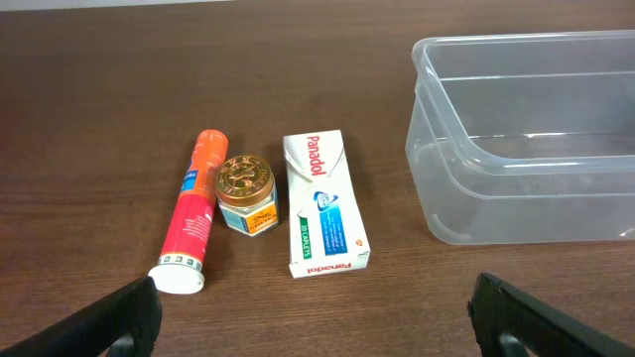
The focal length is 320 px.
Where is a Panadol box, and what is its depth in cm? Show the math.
Location: (329, 246)
Endpoints: (289, 206), (355, 199)
Size in the image = sqrt((355 - 289)**2 + (206 - 199)**2) = 66 px
Actual size ~ 4.6 cm
Depth = focal length * actual size / size in the image = 320 * 4.6 / 66 = 22.3 cm
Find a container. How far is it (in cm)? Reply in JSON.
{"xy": [521, 142], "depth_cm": 31.0}
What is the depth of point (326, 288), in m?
0.223
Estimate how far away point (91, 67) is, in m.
0.412
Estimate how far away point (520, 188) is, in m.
0.185
